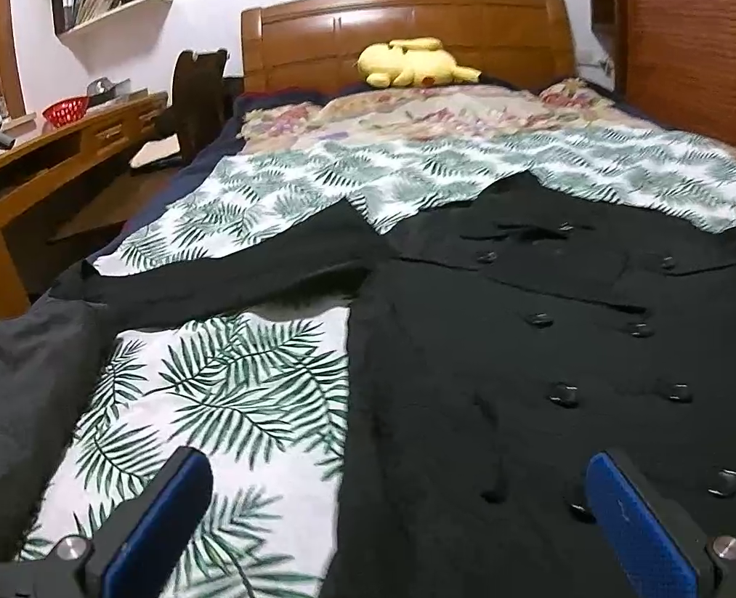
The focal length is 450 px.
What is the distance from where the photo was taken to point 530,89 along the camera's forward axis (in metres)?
1.658

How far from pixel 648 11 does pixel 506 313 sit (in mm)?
1607

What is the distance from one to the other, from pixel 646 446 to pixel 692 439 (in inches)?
1.43

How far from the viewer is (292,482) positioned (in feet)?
0.839

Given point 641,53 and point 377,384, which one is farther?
point 641,53

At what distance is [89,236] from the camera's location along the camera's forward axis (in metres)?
1.140

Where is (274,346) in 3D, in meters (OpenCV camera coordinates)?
(-0.085, 0.042, 0.398)

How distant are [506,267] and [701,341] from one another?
21.6 centimetres

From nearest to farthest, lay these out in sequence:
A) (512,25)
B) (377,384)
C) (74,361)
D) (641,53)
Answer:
(377,384)
(74,361)
(641,53)
(512,25)

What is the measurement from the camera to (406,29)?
5.454ft

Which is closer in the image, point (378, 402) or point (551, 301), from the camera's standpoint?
point (378, 402)

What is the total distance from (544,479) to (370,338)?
17.6 centimetres

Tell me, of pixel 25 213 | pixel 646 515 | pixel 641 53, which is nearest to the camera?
pixel 646 515

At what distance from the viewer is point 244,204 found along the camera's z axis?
2.473 feet

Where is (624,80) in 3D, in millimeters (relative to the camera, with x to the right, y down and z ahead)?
(1021, -914, 1443)

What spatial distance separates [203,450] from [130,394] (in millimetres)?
118

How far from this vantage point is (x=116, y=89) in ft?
5.855

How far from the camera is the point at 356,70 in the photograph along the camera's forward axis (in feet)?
5.631

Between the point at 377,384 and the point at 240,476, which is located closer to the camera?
the point at 240,476

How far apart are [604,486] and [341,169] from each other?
2.755ft

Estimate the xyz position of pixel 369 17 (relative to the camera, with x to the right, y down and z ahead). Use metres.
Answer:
(-0.015, -1.219, 1.654)

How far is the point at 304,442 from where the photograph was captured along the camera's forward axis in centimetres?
29.2

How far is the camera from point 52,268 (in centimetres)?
115.8
